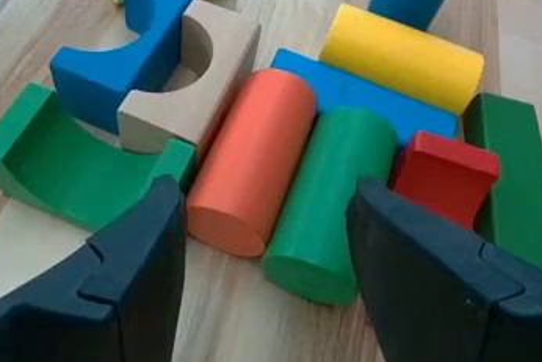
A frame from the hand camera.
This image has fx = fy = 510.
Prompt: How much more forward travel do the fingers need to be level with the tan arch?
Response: approximately 65 mm

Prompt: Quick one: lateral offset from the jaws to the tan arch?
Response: left 20 mm

